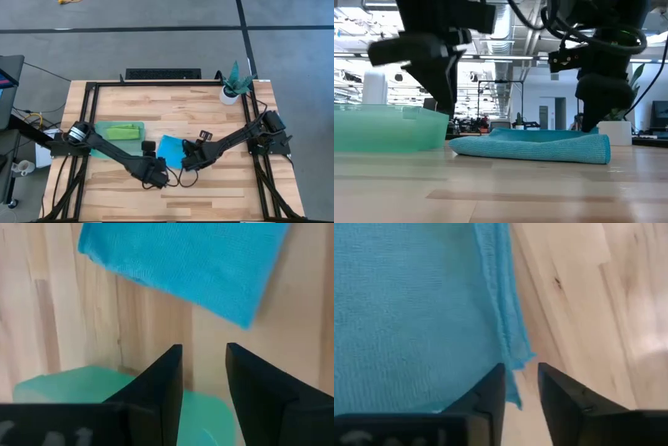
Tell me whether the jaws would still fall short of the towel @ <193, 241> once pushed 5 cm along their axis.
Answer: Yes
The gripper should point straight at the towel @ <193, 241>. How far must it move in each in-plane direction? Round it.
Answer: Left 0 cm, up 4 cm
